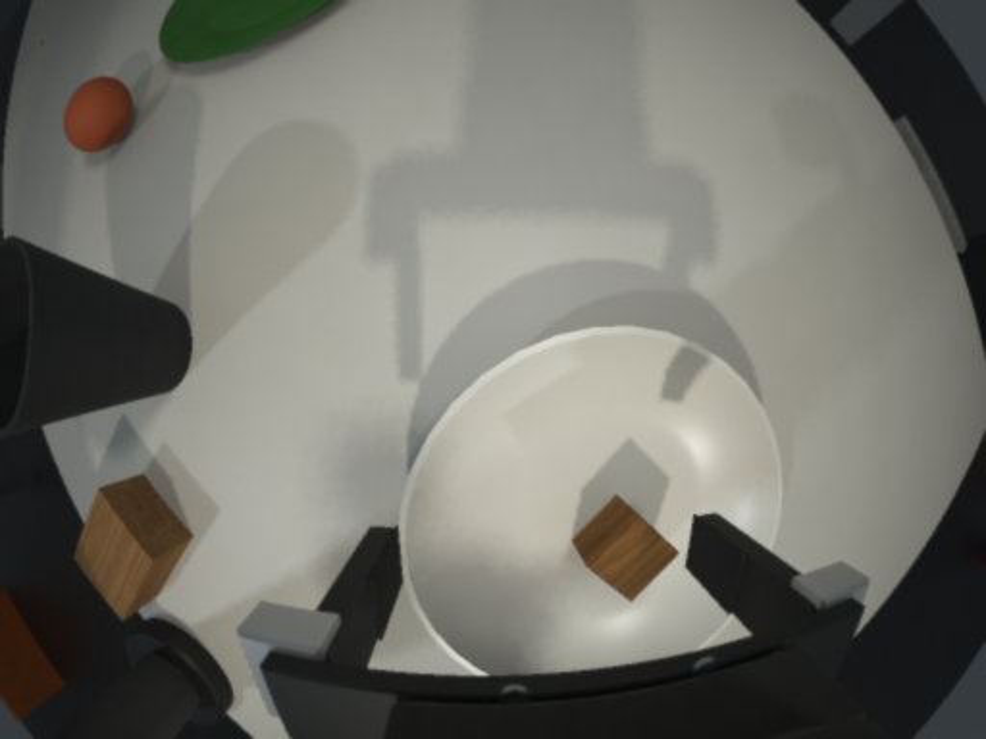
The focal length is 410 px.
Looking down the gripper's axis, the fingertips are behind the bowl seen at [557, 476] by 64 mm.
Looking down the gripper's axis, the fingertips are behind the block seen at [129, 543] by 21 mm.
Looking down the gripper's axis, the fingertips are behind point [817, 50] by 89 mm.
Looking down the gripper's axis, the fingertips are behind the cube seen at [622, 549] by 32 mm.
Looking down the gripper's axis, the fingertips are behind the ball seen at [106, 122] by 39 mm.
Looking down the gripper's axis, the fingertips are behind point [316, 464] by 66 mm.
